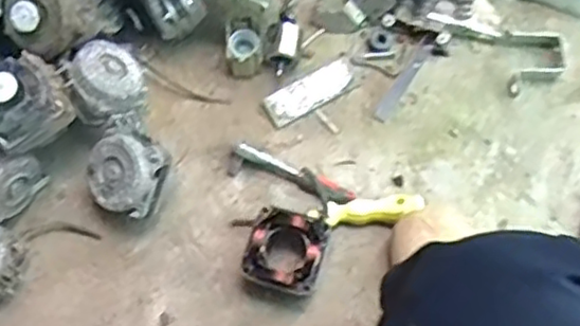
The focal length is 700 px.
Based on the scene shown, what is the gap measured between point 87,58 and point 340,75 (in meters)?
0.28

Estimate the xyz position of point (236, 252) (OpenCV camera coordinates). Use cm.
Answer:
(-5.9, 9.9, 77.7)

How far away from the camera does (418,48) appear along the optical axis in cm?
83.1

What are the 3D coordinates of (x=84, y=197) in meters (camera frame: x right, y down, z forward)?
(-0.229, 0.038, 0.785)

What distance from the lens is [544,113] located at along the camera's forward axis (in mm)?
814

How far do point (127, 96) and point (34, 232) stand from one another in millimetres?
186

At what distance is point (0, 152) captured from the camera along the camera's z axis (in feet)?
2.36

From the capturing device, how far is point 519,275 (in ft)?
0.97

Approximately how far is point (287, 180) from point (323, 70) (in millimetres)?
135

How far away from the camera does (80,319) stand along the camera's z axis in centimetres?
75.8

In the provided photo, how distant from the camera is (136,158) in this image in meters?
0.72

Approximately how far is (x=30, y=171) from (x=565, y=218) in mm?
586

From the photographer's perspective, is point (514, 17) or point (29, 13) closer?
point (29, 13)

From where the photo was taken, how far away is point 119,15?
2.643 feet

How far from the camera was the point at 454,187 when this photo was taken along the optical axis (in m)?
0.78

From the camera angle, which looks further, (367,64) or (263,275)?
(367,64)

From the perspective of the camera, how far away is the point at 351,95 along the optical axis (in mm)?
827

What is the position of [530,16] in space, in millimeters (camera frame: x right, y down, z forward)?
(291, -177, 848)

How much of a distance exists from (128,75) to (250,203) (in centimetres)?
19.3

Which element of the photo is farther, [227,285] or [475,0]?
[475,0]

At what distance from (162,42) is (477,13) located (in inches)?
14.89
